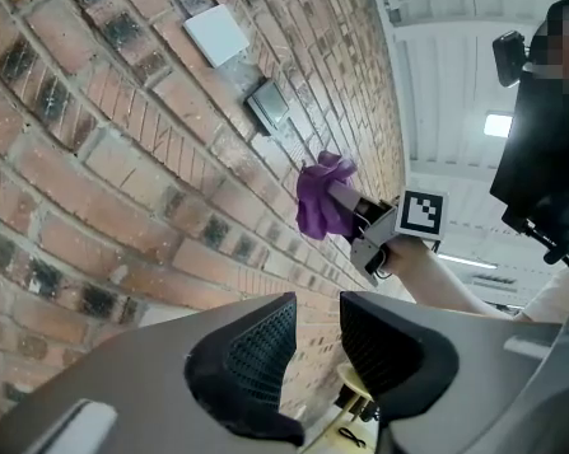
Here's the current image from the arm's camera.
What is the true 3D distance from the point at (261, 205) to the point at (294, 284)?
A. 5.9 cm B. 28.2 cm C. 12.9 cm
B

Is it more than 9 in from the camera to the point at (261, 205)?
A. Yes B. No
A

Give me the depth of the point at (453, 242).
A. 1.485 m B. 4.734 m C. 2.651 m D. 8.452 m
C

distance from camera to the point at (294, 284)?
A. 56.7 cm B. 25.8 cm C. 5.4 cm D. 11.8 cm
A

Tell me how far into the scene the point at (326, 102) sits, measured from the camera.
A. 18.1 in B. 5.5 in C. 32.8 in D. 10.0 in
A

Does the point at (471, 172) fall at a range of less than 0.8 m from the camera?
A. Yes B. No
B

